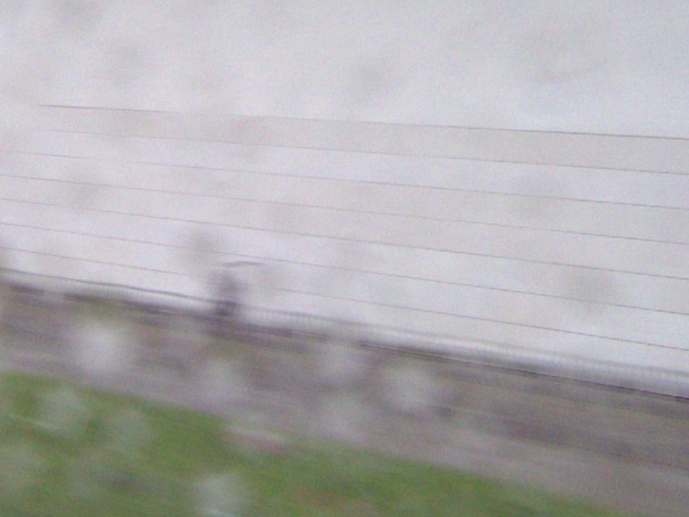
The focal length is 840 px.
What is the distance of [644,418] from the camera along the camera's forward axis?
1010 centimetres

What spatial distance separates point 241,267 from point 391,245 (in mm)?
2596

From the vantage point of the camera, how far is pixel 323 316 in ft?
45.0

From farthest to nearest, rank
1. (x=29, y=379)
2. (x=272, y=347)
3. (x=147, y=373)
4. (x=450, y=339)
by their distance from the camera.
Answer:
(x=450, y=339), (x=272, y=347), (x=147, y=373), (x=29, y=379)

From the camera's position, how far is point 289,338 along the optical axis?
13.5 m

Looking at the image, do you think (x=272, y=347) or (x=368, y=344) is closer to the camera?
(x=272, y=347)

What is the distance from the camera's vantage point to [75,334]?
35.3 feet

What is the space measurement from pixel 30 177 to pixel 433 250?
793cm

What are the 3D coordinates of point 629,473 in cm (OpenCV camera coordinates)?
(223, 165, 708)

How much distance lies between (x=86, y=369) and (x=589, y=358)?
24.3 feet

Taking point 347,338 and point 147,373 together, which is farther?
point 347,338

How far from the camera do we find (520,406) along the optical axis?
9865mm

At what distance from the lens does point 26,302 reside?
13.9m

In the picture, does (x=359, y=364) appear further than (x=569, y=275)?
No

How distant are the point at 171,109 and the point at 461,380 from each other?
7.20 meters

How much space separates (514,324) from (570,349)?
833mm

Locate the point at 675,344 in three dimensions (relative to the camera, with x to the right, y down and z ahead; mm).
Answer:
(4449, 1134, 12250)

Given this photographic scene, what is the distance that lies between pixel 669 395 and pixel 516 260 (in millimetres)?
2659

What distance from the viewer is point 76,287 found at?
1482 cm

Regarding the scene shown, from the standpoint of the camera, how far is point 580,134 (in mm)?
12698

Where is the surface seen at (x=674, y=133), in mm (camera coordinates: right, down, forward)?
(4476, -1664, 12350)

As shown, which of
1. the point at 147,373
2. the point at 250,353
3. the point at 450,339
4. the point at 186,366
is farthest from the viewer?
the point at 450,339

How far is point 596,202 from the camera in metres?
12.6
